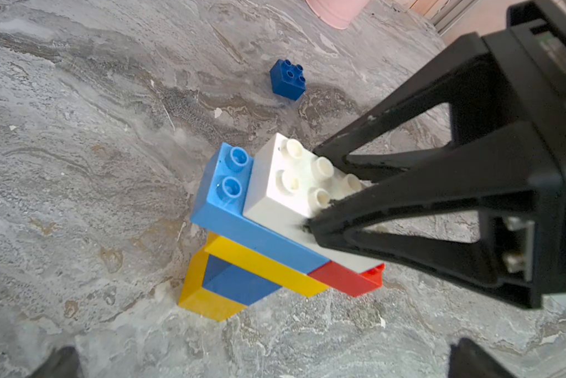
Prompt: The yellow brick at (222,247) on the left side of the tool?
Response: yep

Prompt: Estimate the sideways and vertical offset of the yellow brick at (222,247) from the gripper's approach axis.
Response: Move the gripper 1.9 centimetres left and 2.2 centimetres down.

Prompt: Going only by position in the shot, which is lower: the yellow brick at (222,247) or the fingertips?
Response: In the shot, the fingertips appear lower than the yellow brick at (222,247).

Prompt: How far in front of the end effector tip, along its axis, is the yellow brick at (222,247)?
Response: About 6.3 centimetres, forward only.

